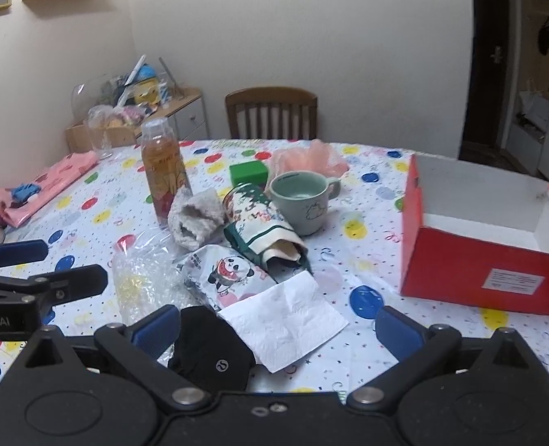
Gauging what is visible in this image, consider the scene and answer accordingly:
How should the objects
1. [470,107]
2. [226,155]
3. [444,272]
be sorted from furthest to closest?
[470,107] → [226,155] → [444,272]

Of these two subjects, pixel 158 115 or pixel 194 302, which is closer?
pixel 194 302

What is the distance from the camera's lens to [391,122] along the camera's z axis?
131.4 centimetres

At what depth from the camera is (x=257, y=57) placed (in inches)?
49.29

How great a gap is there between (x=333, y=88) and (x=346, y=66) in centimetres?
12.3

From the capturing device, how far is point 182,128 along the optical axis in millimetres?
1244

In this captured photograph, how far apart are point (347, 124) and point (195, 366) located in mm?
1323

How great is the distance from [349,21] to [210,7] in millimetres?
631

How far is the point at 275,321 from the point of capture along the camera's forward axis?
30.4 centimetres

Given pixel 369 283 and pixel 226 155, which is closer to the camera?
pixel 369 283

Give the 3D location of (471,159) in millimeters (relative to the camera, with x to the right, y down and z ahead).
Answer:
(1794, -602, 2322)

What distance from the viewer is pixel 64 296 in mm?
135

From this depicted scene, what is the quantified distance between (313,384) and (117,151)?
36.57 inches

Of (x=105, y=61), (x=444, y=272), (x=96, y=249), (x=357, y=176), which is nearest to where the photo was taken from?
(x=444, y=272)

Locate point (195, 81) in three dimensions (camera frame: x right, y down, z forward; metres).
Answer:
(-0.391, -0.707, 1.364)

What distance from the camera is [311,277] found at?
36.1cm

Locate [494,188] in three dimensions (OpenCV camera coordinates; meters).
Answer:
(0.370, -0.063, 0.416)

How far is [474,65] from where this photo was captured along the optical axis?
2185 millimetres

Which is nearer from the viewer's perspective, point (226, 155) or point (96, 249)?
point (96, 249)

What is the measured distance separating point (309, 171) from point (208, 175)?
251 millimetres

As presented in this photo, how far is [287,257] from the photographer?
1.274 feet

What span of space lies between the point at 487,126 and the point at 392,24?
7.291 feet

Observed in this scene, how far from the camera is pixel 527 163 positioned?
6.663 ft
